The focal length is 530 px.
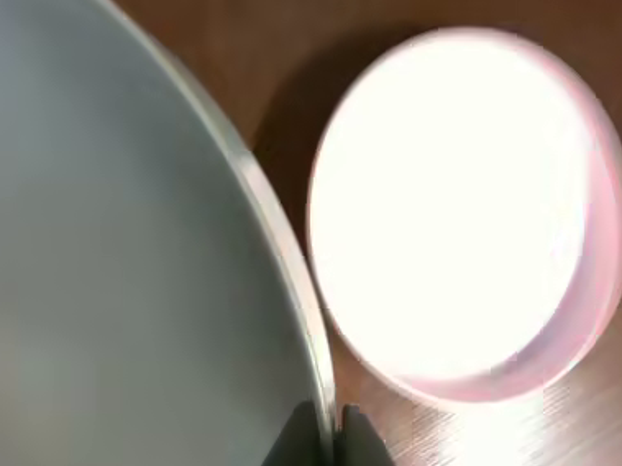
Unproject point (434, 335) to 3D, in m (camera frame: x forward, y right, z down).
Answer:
(0.289, 0.068, 0.056)

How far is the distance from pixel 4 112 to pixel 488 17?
28.6 centimetres

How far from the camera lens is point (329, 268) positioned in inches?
10.53

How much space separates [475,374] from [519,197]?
0.107 m

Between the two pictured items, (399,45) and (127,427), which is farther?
(399,45)

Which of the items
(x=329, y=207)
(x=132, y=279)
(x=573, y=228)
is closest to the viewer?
(x=132, y=279)

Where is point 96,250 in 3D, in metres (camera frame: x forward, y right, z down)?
(0.124, -0.049, 0.004)

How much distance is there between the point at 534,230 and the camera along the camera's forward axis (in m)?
0.314

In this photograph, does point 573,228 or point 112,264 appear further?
point 573,228

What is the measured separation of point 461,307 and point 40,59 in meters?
0.245

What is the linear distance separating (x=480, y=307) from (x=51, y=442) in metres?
0.229

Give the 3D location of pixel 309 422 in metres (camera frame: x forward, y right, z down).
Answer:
(0.084, 0.000, 0.030)

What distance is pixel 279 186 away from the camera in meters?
0.275

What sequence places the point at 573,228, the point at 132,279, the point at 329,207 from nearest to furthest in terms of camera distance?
the point at 132,279 → the point at 329,207 → the point at 573,228

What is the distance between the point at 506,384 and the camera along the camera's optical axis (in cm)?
29.4

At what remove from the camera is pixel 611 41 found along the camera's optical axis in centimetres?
34.6

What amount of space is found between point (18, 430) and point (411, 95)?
9.23 inches

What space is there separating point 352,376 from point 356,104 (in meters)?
0.141

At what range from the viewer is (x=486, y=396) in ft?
0.943

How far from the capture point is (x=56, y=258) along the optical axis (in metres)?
0.128

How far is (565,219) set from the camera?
1.046 feet

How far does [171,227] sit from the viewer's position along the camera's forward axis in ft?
0.376

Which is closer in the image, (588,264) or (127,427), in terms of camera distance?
(127,427)
